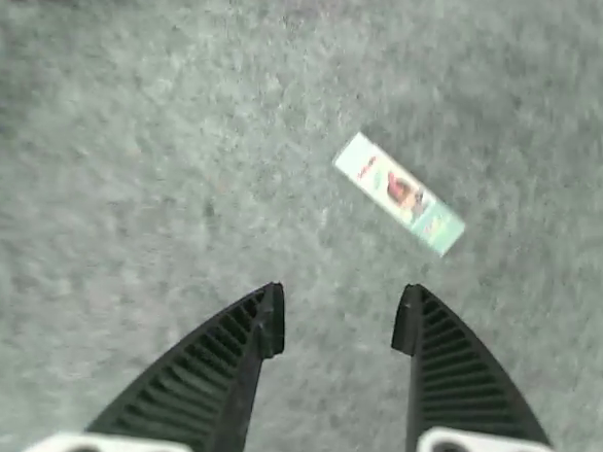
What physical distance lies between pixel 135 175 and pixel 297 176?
68 mm

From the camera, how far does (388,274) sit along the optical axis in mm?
208

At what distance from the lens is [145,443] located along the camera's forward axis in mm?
76

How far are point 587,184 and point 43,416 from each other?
0.873 ft

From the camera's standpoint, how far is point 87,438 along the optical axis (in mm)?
76

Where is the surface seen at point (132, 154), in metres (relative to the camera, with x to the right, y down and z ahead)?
(-0.070, -0.029, 0.196)

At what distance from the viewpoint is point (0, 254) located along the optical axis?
0.203m

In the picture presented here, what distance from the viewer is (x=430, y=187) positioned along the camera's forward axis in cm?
20.1

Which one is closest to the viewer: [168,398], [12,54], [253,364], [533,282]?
[168,398]

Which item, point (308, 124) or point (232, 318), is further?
point (308, 124)

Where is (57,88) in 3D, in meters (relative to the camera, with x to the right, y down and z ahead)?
(-0.098, -0.055, 0.191)

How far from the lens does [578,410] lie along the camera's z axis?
22.3 centimetres

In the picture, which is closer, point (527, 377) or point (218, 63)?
point (218, 63)

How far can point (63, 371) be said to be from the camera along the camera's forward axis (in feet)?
0.700

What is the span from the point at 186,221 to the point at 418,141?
0.105 m

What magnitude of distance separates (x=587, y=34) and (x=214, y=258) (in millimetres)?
186

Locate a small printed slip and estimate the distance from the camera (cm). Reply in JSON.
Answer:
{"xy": [399, 194], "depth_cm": 20.1}

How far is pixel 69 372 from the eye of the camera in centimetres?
21.3
